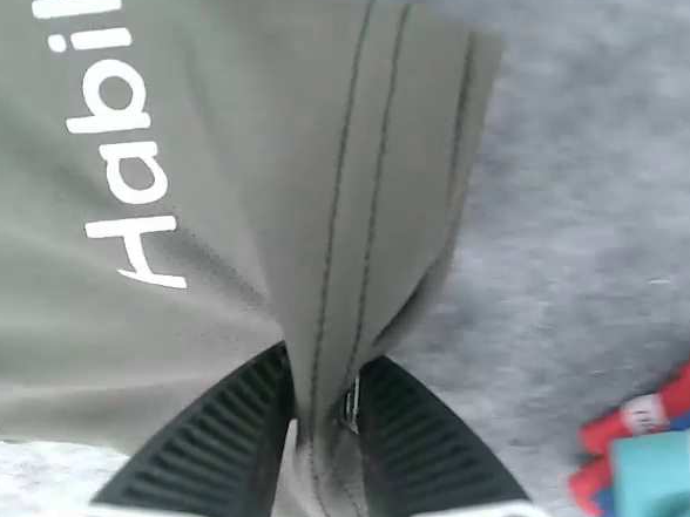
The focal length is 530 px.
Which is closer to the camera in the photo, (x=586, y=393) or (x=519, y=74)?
(x=519, y=74)

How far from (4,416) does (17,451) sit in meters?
0.04

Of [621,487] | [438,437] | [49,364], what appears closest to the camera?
[438,437]

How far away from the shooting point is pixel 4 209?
0.13 meters

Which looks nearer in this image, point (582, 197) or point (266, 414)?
point (266, 414)

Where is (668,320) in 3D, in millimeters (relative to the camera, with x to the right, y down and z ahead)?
(93, 18, 150)

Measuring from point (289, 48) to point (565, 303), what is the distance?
0.10 metres

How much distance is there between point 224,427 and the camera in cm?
9.8

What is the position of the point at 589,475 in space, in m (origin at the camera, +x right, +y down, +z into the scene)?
(0.082, 0.073, 0.174)

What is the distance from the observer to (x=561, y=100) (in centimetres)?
12.0

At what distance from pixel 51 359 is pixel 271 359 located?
0.08 m

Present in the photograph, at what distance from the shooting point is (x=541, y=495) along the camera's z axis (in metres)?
0.20

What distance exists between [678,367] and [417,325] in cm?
8.2

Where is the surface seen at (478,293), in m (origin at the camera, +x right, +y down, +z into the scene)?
(0.038, 0.010, 0.149)

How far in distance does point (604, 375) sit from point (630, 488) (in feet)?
0.12

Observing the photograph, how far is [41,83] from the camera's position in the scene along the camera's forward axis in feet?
0.39

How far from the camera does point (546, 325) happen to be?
15.4 centimetres

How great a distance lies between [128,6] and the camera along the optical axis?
0.365 feet

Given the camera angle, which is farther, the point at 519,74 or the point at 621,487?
the point at 621,487

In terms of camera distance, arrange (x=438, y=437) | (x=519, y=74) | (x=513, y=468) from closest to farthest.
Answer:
(x=438, y=437) < (x=519, y=74) < (x=513, y=468)

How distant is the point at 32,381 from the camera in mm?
163

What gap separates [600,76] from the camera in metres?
0.12

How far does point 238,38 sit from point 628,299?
12.2 centimetres
